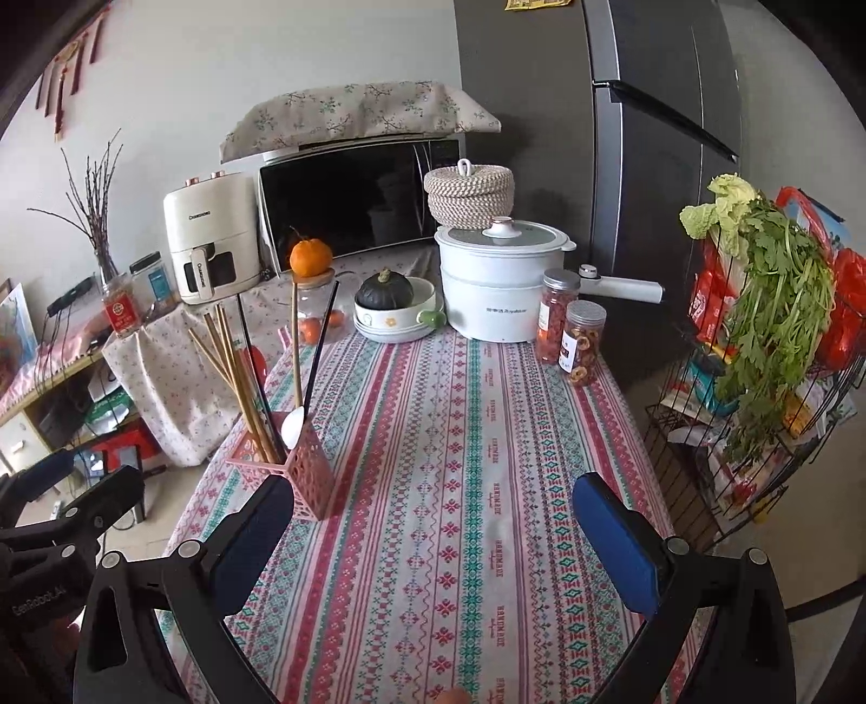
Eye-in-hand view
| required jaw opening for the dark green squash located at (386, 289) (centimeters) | 10 |
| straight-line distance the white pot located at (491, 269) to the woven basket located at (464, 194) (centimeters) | 14 |
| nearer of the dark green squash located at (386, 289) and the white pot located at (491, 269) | white pot |
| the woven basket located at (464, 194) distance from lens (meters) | 0.48 |
